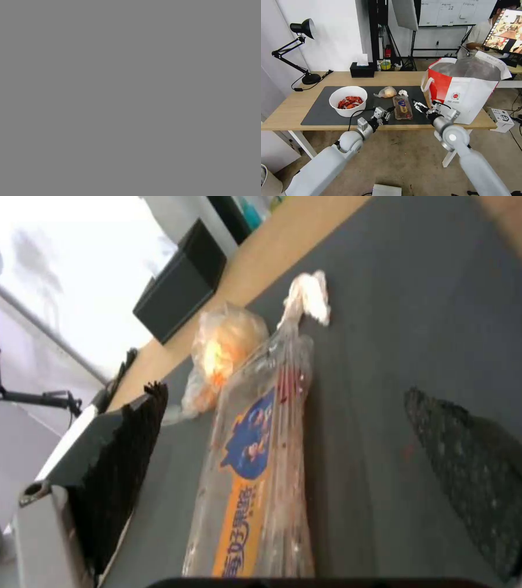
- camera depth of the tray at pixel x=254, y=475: 21.2cm
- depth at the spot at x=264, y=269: 48.4cm
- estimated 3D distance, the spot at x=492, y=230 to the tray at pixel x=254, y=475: 22.1cm
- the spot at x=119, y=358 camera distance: 93.0cm
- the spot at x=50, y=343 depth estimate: 91.3cm
